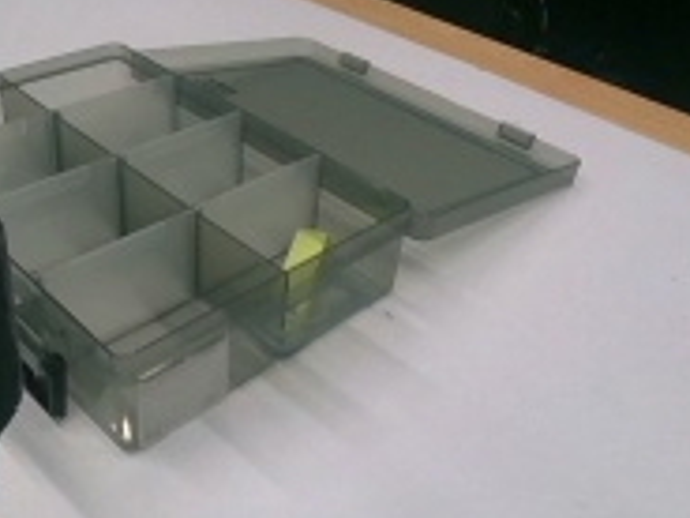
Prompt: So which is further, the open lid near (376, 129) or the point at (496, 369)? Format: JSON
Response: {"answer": "open lid near (376, 129)"}

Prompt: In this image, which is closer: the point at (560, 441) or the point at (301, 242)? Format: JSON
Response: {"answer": "point at (560, 441)"}

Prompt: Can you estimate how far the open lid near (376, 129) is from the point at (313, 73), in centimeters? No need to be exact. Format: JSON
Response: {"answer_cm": 7}

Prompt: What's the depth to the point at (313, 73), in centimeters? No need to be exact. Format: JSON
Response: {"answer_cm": 48}

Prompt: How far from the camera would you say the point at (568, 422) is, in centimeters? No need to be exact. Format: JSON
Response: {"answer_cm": 28}

